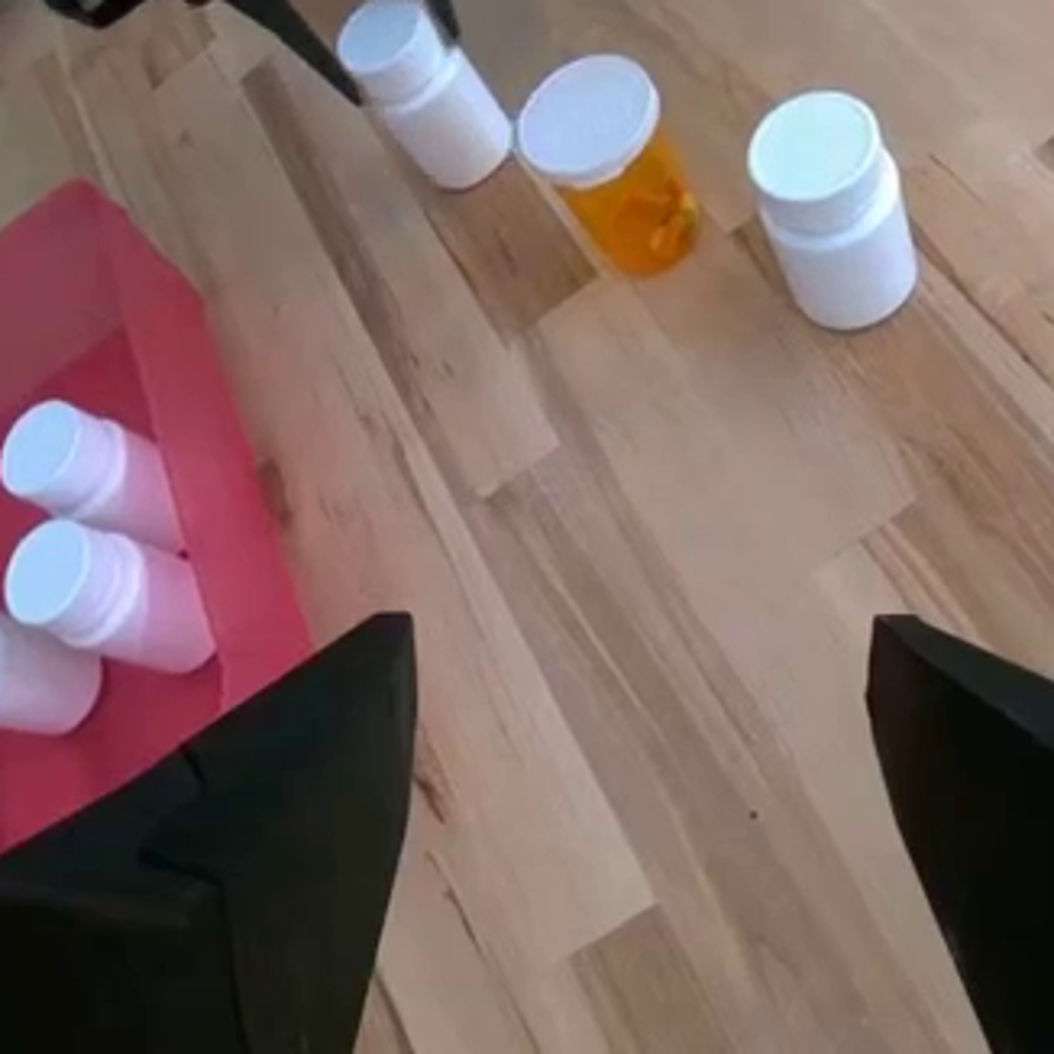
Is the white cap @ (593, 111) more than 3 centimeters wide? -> yes
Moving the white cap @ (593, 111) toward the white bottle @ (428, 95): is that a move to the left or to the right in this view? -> left
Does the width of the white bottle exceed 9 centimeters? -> no
